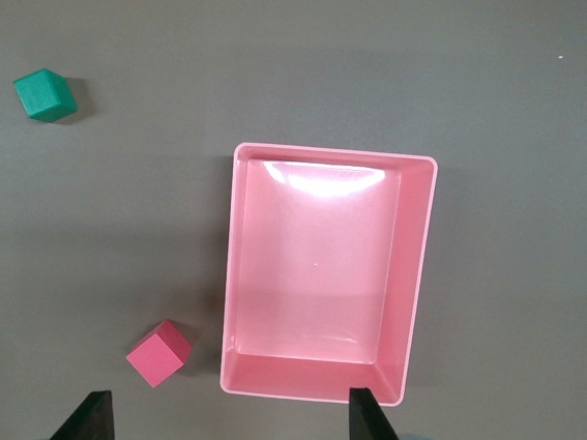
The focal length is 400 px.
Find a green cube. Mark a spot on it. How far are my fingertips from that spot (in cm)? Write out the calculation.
Where the fingertips would meet: pixel (231, 395), depth ~ 16.4 cm
Green cube: pixel (47, 98), depth ~ 51.9 cm
Ahead = object depth - fingertip depth = 51.9 - 16.4 = 35.5 cm
Right of the fingertips ~ -26.5 cm
Down from the fingertips ~ -25.7 cm
Straight-line distance = sqrt(ahead**2 + right**2 + down**2) = sqrt(35.5**2 + (-26.5)**2 + (-25.7)**2) = 51.2 cm
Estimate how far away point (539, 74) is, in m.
0.535
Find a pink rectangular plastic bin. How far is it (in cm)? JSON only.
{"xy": [330, 223], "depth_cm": 57.9}
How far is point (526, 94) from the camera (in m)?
0.541
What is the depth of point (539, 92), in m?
0.539
